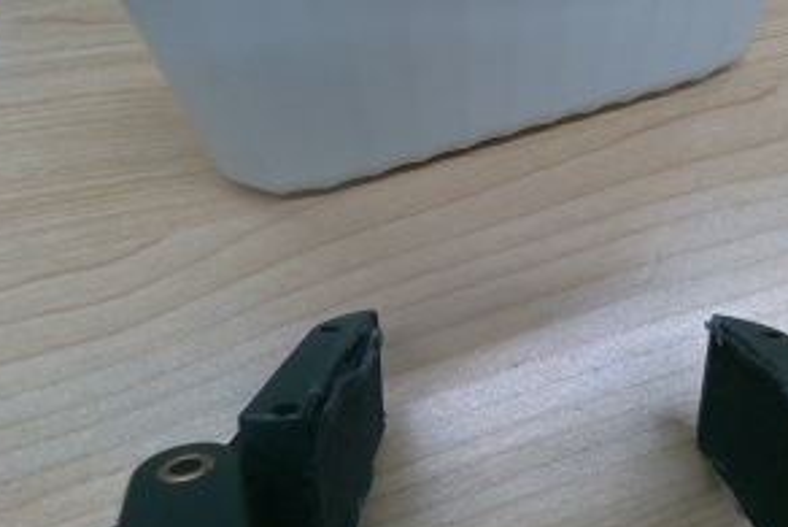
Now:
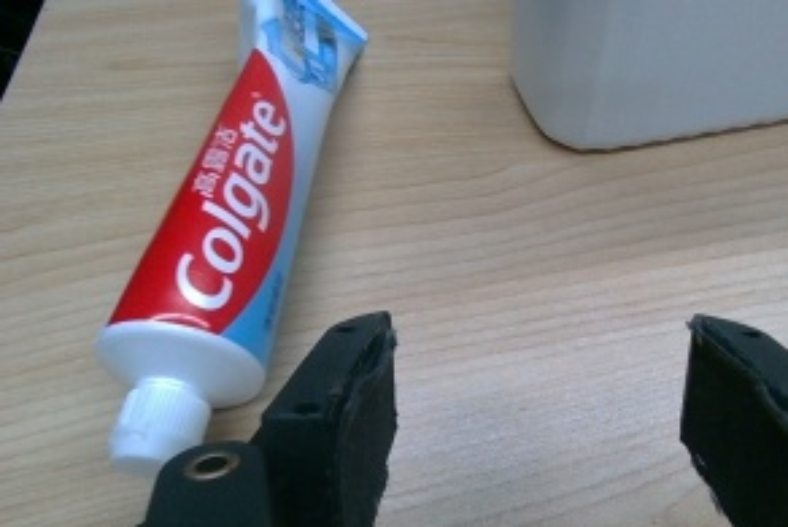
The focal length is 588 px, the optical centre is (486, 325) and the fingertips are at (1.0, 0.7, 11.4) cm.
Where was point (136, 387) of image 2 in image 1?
out of view
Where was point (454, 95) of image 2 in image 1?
[103, 114]
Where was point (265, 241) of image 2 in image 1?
out of view
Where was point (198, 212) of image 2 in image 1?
out of view
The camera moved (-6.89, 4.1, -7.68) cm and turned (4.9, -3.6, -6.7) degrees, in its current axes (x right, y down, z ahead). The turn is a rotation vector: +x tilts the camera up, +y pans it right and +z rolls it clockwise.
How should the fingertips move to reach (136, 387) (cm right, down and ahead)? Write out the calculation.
Match in image 1: out of view, so can't triangulate
Estimated depth ~ 12.9 cm
Right of the camera = (x - centre x) * depth / focal length = (136 - 486) * 12.9 / 588 = -7.7 cm
Down from the camera = (y - centre y) * depth / focal length = (387 - 325) * 12.9 / 588 = 1.4 cm
From the fingertips = (right, down, depth) - fingertips = (-7.7, 1.4, 12.9) - (1.0, 0.7, 11.4) = (-8.7, 0.7, 1.5) cm
Is that point where the fingertips would close? no
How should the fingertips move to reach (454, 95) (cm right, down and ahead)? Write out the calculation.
Match in image 1: (103, 114)
Lens distortion: small
With the camera's turn undone = (103, 114) rotated by (-4.9, 3.6, 6.7) degrees = (186, 138)
Disparity in x = 186 - 454 = -268 px
Pixels from centre = 186 - 486 = -300 px
Depth = (focal length * move right - pixels from centre * move ahead) / disparity = (588 * (-6.89) - (-300) * (-7.68)) / (-268) = (-4051.32 - 2304) / (-268) = -6355.32 / (-268) = 23.7 cm
Right of the camera = (x - centre x) * depth / focal length = (454 - 486) * 23.7 / 588 = -1.3 cm
Down from the camera = (y - centre y) * depth / focal length = (95 - 325) * 23.7 / 588 = -9.3 cm
From the fingertips = (right, down, depth) - fingertips = (-1.3, -9.3, 23.7) - (1.0, 0.7, 11.4) = (-2.3, -10.0, 12.3) cm
Is that point where the fingertips would close? no
